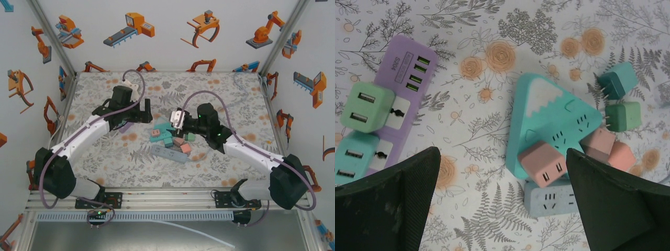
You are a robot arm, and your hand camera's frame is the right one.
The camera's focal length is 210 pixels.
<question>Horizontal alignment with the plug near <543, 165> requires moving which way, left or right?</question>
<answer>Right, that's it.</answer>
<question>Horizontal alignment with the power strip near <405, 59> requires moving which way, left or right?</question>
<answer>Left, that's it.</answer>
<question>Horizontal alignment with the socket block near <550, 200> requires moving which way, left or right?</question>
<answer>Right, that's it.</answer>
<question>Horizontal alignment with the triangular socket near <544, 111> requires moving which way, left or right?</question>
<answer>Right, that's it.</answer>
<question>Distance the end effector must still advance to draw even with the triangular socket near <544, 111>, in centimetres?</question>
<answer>9.4 cm in the pointing direction.</answer>
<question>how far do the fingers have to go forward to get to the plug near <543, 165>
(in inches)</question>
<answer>1.2 in ahead.</answer>
